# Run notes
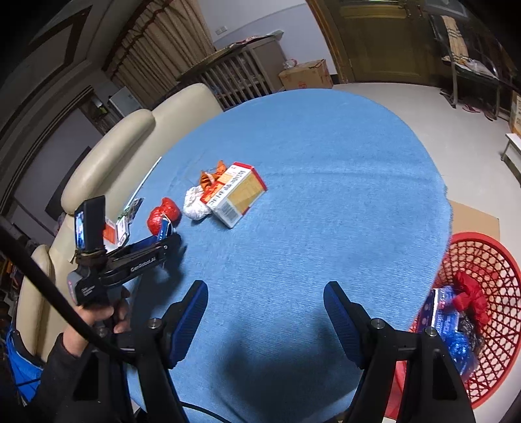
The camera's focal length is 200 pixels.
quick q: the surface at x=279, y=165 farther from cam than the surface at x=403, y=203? yes
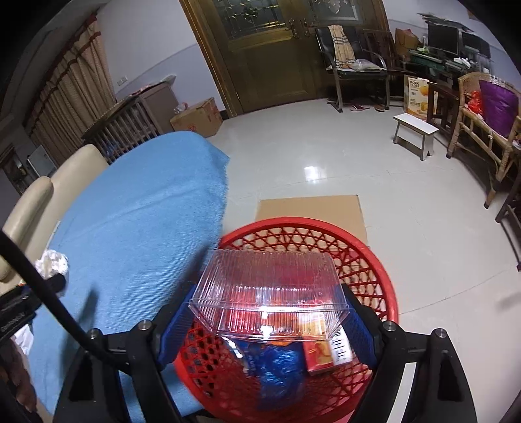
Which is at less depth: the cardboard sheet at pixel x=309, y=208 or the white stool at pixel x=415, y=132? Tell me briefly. The cardboard sheet is closest.
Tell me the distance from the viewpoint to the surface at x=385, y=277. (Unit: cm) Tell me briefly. It's about 17 cm away.
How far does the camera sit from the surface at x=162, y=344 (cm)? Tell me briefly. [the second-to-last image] Its depth is about 7 cm.
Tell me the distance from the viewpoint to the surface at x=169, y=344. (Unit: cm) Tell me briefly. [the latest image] Close to 7 cm.
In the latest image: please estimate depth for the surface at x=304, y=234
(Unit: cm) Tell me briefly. That's 25 cm.
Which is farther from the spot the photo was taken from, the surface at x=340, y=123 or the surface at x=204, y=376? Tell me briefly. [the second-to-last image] The surface at x=340, y=123 is the farther one.
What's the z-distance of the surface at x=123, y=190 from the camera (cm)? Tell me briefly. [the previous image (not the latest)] I'd say 62 cm.
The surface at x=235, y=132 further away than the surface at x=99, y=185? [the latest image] yes
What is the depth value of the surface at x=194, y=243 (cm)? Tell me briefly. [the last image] I'd say 21 cm.
